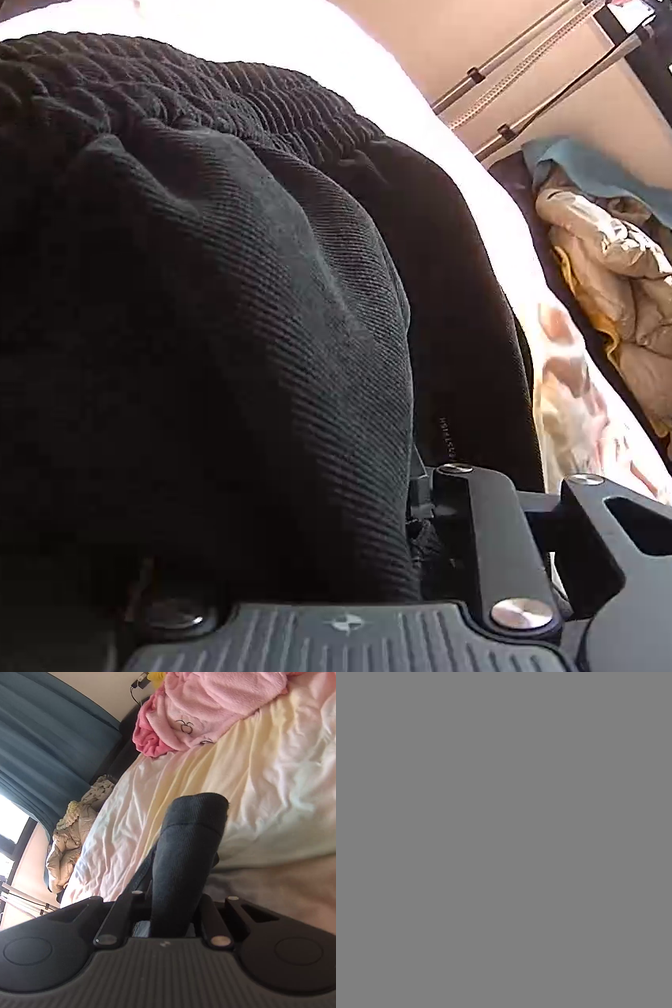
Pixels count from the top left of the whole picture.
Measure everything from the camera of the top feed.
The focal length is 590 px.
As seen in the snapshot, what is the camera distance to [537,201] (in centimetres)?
130.9

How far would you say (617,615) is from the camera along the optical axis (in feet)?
0.19

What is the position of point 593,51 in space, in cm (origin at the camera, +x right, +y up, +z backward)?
(73.7, 80.1, -143.6)

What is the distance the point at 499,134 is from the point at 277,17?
1.01 metres

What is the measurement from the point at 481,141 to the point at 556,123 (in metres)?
0.31

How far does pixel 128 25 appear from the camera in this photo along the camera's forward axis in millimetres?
340

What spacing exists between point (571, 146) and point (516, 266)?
46.26 inches

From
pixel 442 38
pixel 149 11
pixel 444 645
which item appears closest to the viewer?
pixel 444 645

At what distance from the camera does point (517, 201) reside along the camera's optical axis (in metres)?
1.32

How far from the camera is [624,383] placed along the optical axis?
1.29 m

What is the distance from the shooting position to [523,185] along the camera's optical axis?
4.464 ft

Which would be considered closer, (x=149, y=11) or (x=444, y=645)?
(x=444, y=645)

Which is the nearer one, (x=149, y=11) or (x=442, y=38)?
(x=149, y=11)

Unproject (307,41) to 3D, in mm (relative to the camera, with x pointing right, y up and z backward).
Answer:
(-25, 245, -452)

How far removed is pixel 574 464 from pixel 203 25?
0.47 meters

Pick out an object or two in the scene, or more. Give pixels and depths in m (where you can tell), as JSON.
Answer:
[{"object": "black ribbed garment", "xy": [102, 263]}, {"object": "drying rack", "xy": [568, 19], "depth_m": 1.129}]

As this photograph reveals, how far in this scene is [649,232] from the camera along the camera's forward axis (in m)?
1.43

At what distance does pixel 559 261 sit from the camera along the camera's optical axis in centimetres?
126.1
